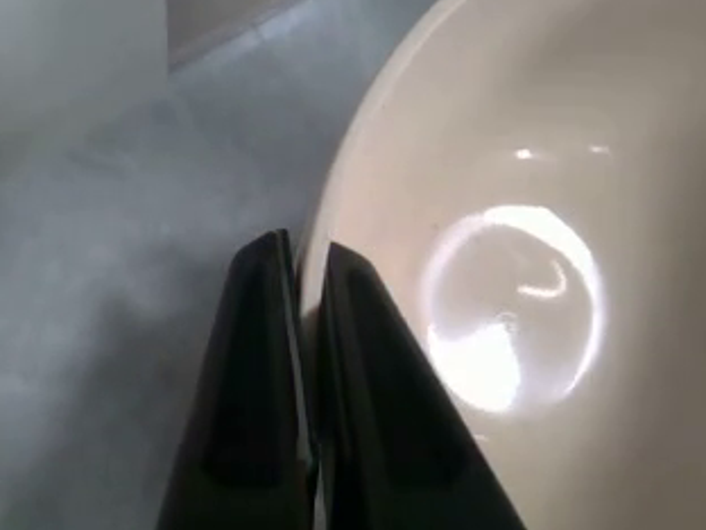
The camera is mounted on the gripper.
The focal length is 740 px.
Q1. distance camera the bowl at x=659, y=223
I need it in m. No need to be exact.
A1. approx. 0.17m

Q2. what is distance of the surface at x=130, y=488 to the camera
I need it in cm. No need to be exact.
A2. approx. 65cm

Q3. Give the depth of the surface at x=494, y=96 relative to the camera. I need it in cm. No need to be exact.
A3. approx. 15cm

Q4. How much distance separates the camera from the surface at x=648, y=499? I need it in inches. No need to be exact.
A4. approx. 7in

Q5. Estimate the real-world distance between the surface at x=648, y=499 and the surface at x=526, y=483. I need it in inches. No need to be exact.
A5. approx. 1in

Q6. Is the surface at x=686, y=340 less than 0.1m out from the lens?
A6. no

